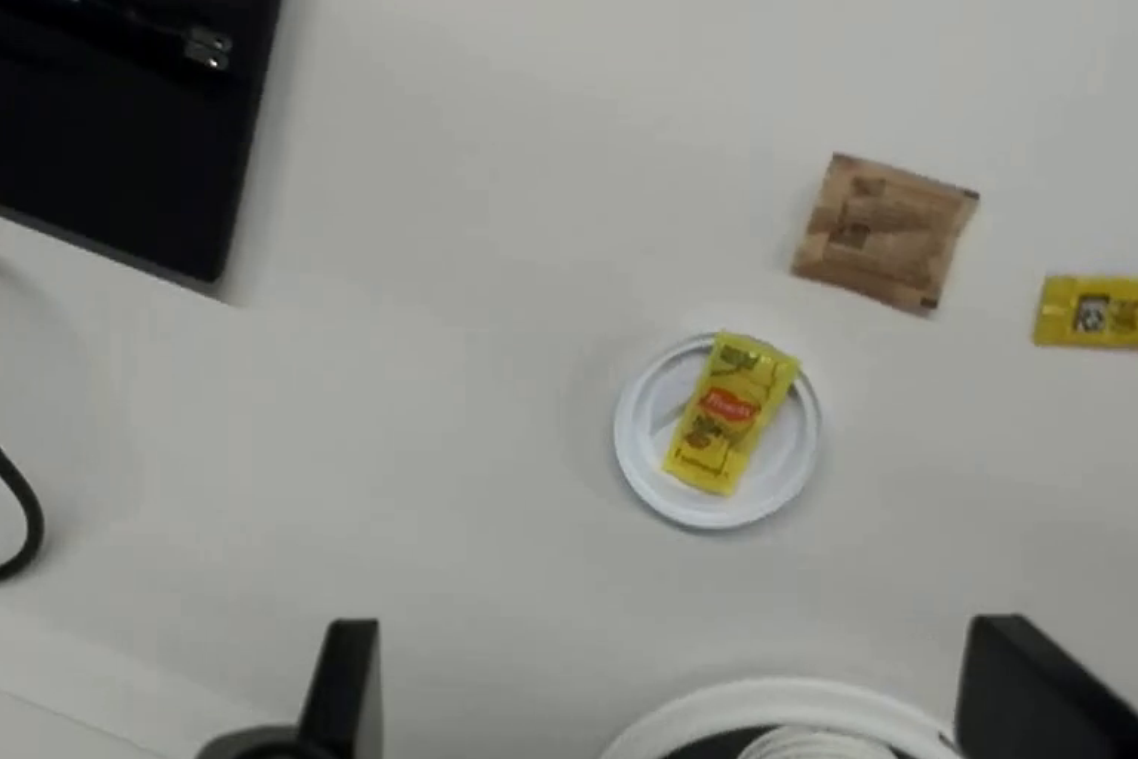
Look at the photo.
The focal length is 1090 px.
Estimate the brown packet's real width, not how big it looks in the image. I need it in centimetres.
5.9
